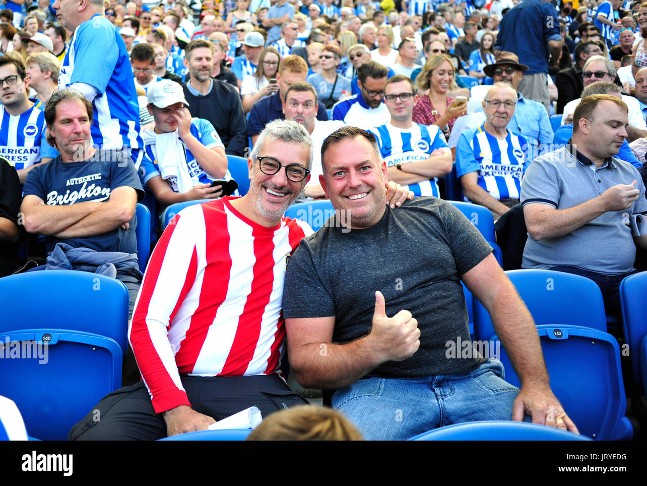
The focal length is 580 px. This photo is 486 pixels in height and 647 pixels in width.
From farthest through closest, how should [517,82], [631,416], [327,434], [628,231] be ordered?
1. [517,82]
2. [628,231]
3. [631,416]
4. [327,434]

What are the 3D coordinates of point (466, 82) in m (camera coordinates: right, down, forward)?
(1.95, -2.18, 7.90)

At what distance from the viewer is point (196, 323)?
202 centimetres

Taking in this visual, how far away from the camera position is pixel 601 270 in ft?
9.67

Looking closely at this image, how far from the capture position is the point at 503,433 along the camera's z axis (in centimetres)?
128

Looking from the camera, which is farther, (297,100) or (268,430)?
(297,100)

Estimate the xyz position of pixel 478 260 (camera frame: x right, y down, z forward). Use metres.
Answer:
(0.55, 0.06, 2.07)

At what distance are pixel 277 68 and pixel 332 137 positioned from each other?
172 inches

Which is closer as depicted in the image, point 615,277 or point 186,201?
point 615,277

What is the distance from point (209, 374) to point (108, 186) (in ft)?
4.82

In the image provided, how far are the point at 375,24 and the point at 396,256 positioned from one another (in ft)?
30.5

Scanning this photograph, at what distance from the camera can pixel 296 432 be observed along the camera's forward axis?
920 mm

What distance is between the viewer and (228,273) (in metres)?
2.06

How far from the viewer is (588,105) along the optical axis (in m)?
3.14

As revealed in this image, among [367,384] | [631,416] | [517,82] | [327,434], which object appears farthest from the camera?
[517,82]

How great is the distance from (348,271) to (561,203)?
5.05 feet

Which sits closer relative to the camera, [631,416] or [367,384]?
[367,384]

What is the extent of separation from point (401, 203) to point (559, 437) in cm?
112

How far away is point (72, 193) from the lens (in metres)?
2.97

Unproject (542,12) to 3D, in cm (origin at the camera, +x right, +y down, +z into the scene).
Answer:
(260, -272, 688)

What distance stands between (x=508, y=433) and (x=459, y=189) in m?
3.48

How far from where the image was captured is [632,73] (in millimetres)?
6372

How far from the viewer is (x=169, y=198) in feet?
12.1
